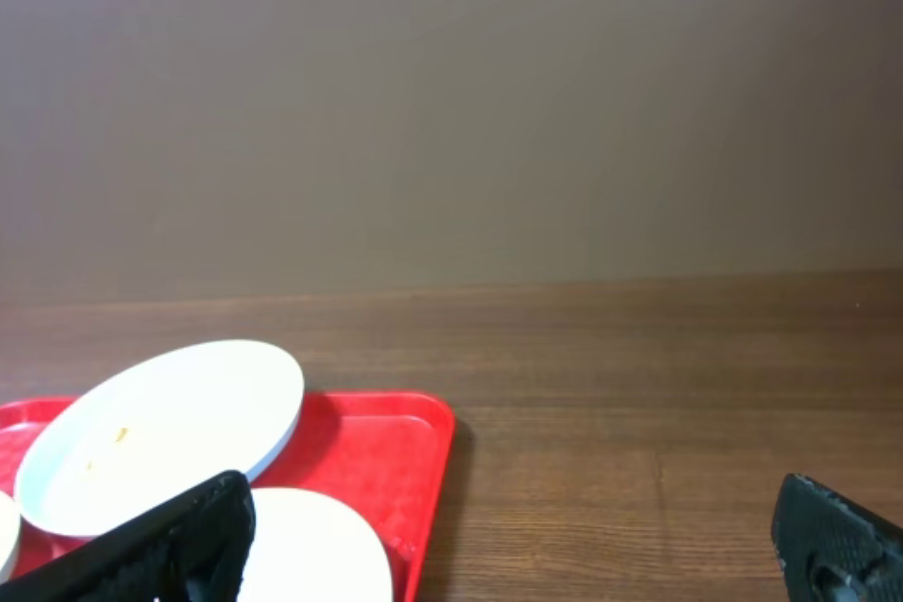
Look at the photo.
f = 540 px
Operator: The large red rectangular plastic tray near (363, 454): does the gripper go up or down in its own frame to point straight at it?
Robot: down
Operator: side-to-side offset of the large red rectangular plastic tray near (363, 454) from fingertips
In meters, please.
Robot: left: 0.106 m
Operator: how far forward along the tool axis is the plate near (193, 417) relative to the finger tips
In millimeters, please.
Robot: about 267 mm
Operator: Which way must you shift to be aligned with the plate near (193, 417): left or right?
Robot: left
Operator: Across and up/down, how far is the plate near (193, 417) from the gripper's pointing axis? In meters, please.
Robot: left: 0.249 m, down: 0.185 m
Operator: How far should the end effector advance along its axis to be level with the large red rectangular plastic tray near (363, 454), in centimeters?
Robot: about 22.5 cm
